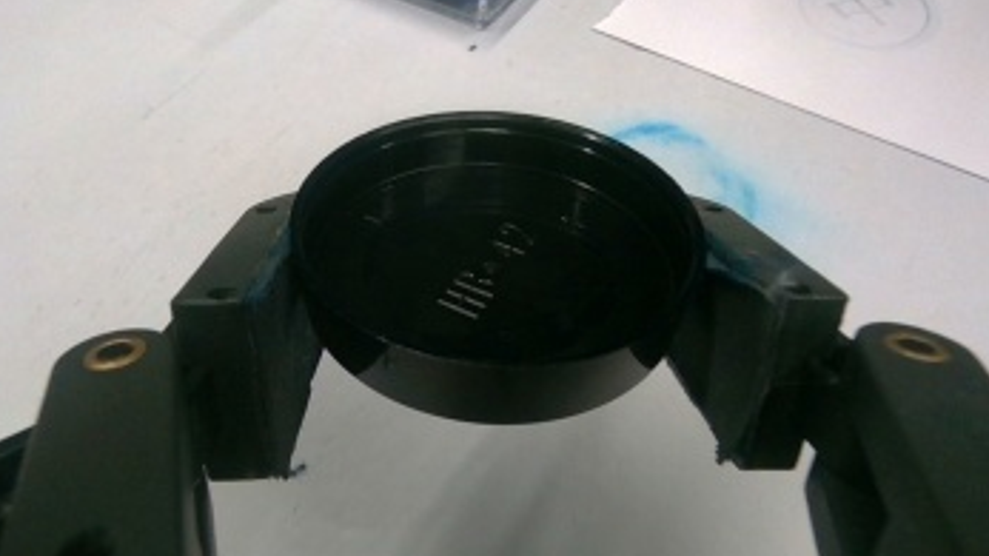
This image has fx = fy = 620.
The range from the camera to the round black cap seen at column 494, row 266 is 92 millimetres.
A grasp on the round black cap seen at column 494, row 266 requires a jaw opening of about 54 millimetres.
